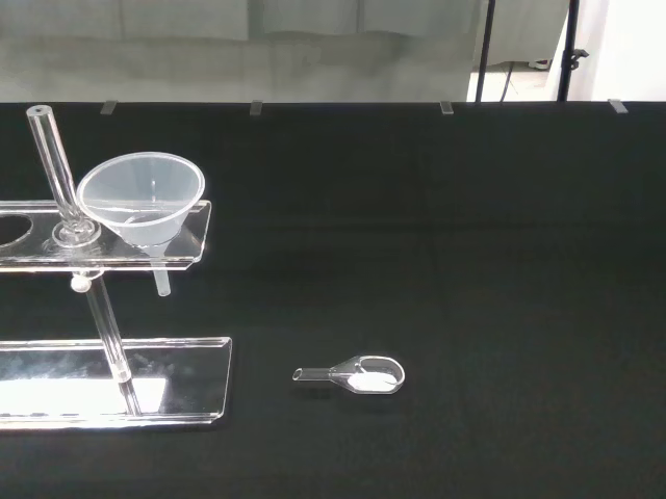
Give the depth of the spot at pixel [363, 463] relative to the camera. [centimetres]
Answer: Roughly 54.9 centimetres.
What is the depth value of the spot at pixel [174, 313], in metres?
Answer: Depth: 0.680 metres.
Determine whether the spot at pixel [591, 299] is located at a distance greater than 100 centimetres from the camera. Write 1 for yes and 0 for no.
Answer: 0
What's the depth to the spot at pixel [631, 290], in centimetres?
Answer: The depth is 72.1 centimetres.
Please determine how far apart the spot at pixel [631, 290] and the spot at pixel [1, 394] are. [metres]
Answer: Somewhere around 0.660 metres.
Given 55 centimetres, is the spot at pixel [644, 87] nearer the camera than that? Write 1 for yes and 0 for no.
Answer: 0
